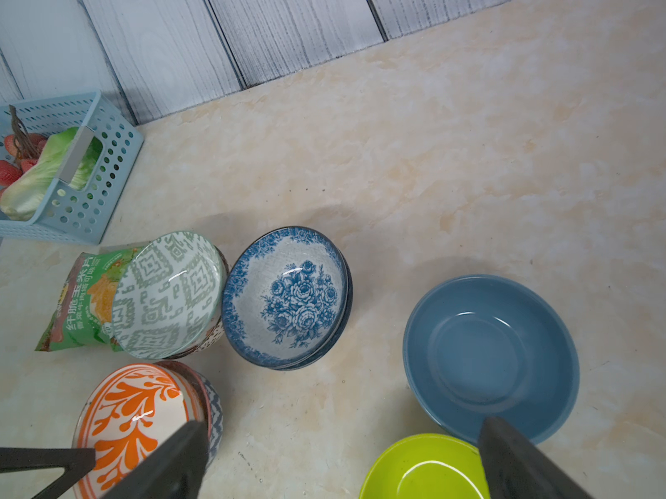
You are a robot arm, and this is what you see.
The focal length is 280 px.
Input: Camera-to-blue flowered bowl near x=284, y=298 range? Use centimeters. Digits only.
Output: 27.6
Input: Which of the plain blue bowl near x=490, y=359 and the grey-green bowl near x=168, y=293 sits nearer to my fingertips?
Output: plain blue bowl
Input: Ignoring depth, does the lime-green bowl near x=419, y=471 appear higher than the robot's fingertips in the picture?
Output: no
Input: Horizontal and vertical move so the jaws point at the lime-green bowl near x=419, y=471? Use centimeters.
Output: right by 6.1, then down by 14.6
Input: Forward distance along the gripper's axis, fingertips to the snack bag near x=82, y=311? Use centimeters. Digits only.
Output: 20.1
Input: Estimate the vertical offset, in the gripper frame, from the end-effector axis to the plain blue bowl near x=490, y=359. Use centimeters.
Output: down by 8.5
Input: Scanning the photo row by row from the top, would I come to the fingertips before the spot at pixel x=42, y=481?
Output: yes
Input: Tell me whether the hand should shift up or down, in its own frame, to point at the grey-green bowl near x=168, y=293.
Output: down
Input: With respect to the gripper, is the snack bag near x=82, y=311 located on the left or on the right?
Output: left
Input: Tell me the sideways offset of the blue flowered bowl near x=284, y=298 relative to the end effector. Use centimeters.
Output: left by 5.6
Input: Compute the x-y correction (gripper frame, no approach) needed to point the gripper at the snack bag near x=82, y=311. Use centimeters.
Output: left by 30.2, then down by 10.7
